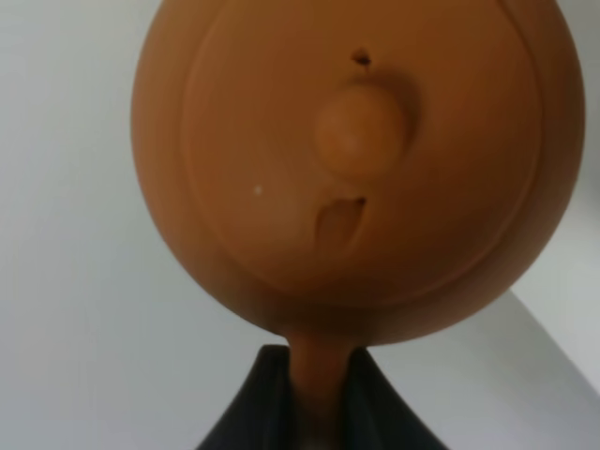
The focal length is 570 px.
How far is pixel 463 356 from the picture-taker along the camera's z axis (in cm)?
33.6

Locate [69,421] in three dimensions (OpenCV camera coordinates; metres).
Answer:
(-0.132, 0.115, 0.329)

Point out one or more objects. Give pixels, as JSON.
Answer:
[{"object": "brown teapot", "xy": [356, 169]}]

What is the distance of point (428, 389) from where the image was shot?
1.137 feet

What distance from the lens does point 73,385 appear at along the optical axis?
0.324m

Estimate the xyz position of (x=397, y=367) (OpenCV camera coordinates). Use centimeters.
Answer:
(5.9, 8.8, 34.7)

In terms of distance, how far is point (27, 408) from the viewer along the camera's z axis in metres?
0.326

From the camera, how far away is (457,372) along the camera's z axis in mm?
342

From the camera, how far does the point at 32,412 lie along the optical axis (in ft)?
1.070

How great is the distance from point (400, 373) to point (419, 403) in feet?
0.071

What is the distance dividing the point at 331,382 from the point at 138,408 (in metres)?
0.265

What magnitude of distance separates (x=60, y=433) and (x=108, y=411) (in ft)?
0.102

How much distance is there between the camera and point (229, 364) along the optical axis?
0.322m

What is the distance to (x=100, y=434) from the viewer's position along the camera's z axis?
13.10 inches
